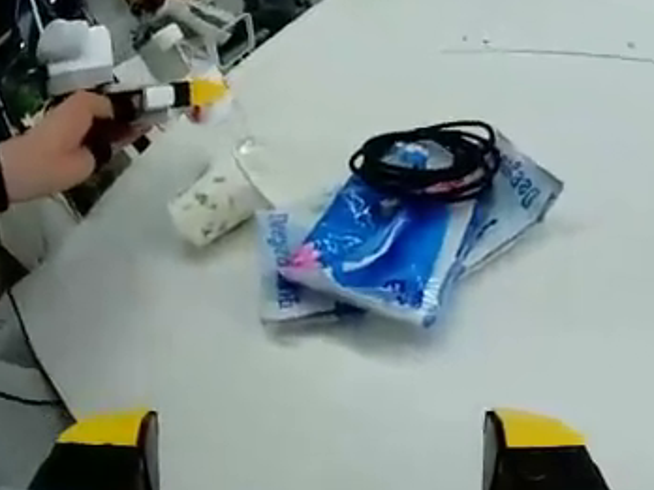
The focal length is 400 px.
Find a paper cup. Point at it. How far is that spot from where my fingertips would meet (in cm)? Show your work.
Where the fingertips would meet: pixel (344, 400), depth ≈ 12.8 cm
Paper cup: pixel (222, 201), depth ≈ 32.5 cm
Forward = object depth - fingertip depth = 32.5 - 12.8 = 19.7 cm
Right of the fingertips ≈ -8.5 cm
Down from the fingertips ≈ -8.6 cm
Total distance = sqrt(forward^2 + right^2 + down^2) = sqrt(19.7^2 + (-8.5)^2 + (-8.6)^2) = 23.1 cm
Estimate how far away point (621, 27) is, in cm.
34.9
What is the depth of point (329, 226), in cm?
29.1
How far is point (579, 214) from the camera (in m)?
0.224
